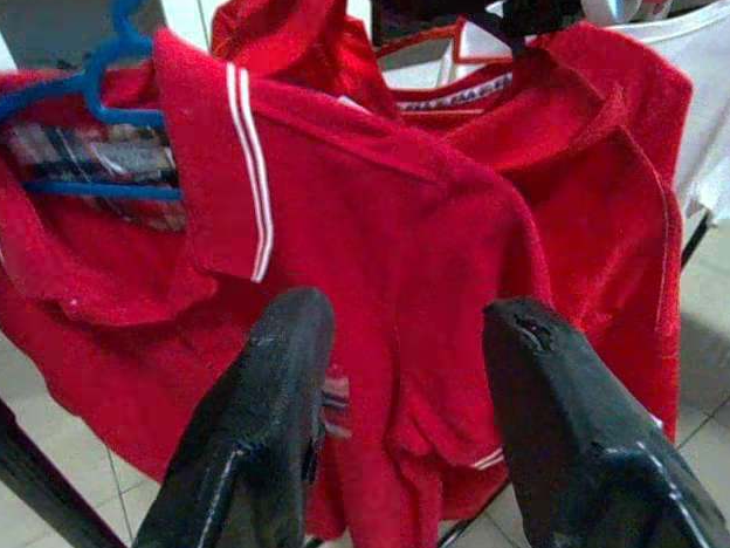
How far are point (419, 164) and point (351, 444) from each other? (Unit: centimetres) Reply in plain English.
Around 21.3 cm, point to point.
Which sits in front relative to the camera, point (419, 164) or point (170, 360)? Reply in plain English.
Point (419, 164).
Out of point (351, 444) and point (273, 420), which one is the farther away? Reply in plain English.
I'd go with point (351, 444).
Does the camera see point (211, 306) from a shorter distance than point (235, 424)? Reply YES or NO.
NO.
